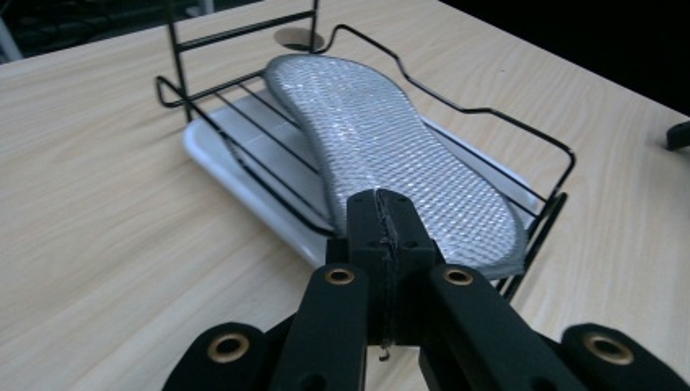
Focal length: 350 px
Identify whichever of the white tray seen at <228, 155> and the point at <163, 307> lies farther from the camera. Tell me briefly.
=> That's the white tray seen at <228, 155>.
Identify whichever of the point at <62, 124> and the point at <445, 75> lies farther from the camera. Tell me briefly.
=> That's the point at <445, 75>.
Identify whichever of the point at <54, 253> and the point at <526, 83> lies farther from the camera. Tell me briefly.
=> That's the point at <526, 83>.
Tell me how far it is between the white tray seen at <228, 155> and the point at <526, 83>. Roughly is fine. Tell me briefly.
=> roughly 13 inches
